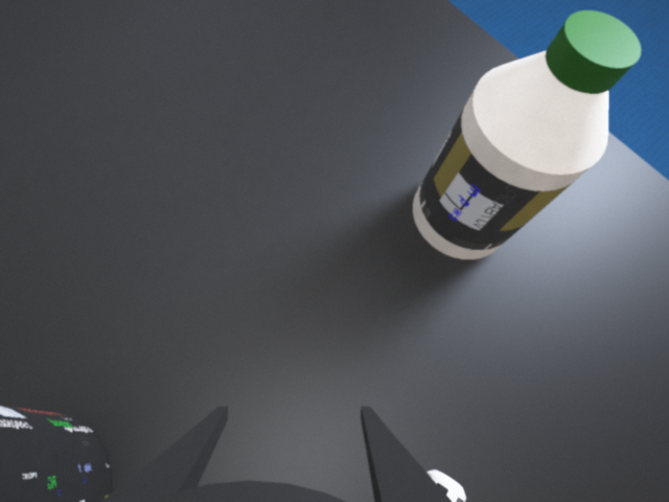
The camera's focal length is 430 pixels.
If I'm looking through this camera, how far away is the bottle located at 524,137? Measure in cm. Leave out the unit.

18.3

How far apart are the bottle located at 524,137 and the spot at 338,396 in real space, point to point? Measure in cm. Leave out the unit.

15.6

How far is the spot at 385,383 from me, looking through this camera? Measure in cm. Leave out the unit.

23.7

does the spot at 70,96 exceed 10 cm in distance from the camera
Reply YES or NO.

YES.

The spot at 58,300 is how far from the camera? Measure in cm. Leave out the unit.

23.3

